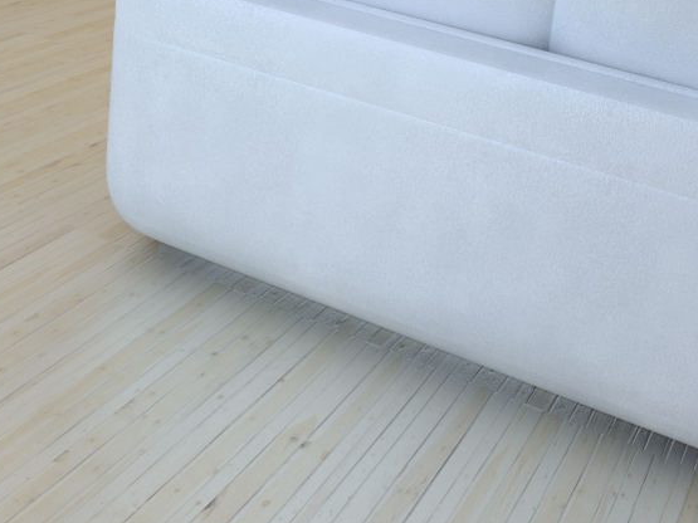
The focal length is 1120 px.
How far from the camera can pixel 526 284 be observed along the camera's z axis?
5.83 ft

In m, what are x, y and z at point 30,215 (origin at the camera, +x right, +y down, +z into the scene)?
(-0.65, -0.09, 2.25)

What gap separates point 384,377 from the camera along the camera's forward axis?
6.32ft

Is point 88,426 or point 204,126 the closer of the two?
point 88,426

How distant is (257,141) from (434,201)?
13.0 inches

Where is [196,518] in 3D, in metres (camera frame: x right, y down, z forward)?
(-0.21, 0.35, 1.55)

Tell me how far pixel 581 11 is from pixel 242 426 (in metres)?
0.82

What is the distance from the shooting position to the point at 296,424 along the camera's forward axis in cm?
177

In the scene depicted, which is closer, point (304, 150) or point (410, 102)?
point (410, 102)

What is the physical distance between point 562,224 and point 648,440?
423 millimetres

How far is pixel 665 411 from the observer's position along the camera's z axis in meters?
1.77

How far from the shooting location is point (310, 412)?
1.80m

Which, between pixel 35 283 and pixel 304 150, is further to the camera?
pixel 35 283

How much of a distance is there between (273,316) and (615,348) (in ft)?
2.03

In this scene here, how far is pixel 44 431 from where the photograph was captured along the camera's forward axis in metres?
1.66

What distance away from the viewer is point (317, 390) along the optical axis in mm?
1863

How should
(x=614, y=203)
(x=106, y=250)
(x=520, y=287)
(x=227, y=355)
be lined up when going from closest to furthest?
(x=614, y=203) → (x=520, y=287) → (x=227, y=355) → (x=106, y=250)

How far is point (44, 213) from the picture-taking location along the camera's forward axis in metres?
2.27

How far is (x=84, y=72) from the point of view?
3037 mm

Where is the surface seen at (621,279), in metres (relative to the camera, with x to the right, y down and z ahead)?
(0.41, 0.03, 1.71)

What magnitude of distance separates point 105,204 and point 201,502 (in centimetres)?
95

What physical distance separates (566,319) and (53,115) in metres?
1.51

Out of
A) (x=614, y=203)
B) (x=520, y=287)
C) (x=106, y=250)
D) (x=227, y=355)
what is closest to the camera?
(x=614, y=203)
